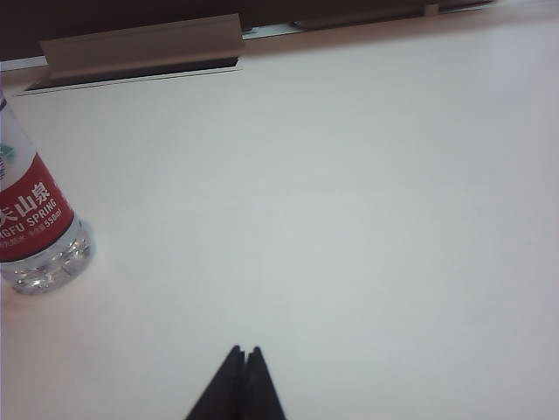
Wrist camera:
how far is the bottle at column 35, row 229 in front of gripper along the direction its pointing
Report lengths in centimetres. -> approx. 14.9 cm
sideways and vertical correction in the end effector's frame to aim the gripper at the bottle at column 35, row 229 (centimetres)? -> 15.7 cm left and 6.6 cm down
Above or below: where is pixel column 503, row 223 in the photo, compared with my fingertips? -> above
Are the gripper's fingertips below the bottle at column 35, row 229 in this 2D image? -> yes
